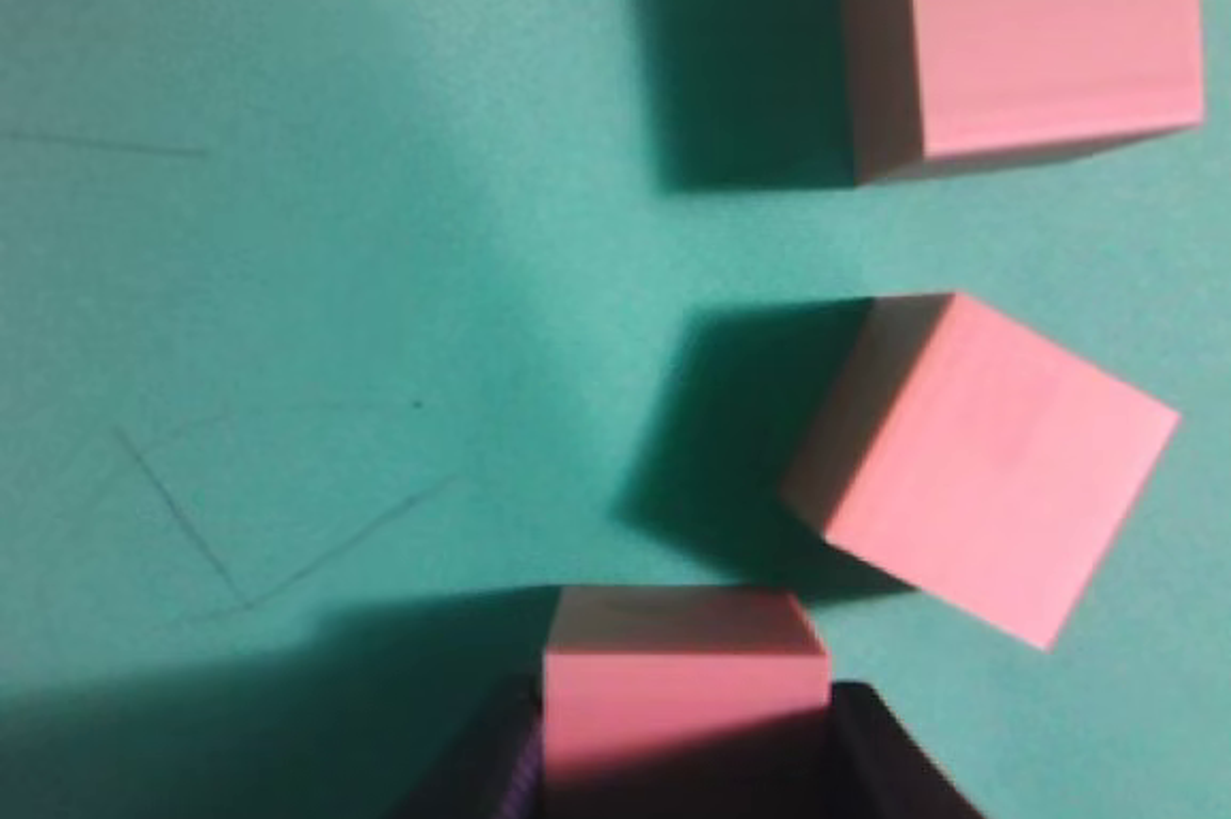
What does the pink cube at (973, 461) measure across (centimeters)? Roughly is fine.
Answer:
4 cm.
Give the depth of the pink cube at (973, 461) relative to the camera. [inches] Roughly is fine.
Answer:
5 in.
